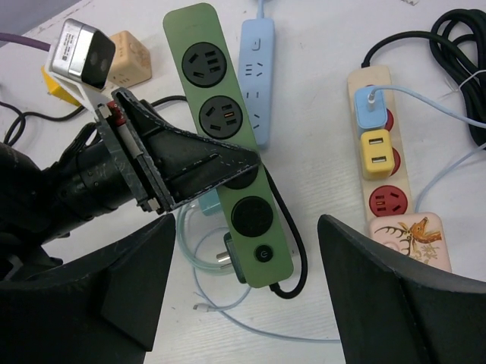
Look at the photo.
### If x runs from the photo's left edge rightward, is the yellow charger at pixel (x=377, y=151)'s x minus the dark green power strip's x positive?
yes

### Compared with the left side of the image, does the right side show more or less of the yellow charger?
more

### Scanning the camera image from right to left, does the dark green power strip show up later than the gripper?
yes

